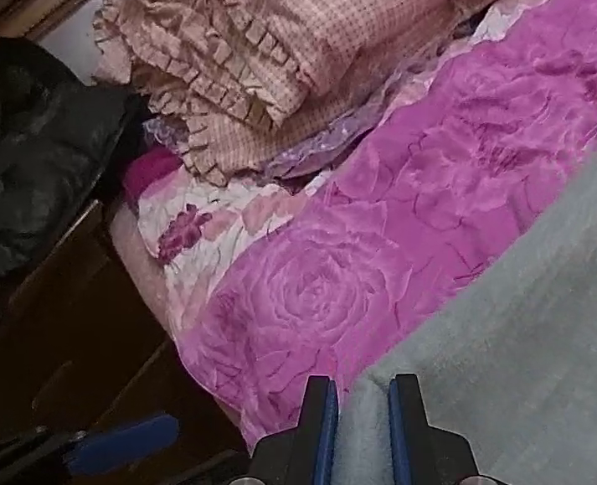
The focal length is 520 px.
camera depth of the black jacket at pixel (3, 174) ... 62.0cm.
camera depth of the spot at pixel (349, 201) ... 35.3cm.
the spot at pixel (537, 157) depth from viewpoint ... 30.9cm.
the spot at pixel (7, 336) observed depth ... 59.7cm.
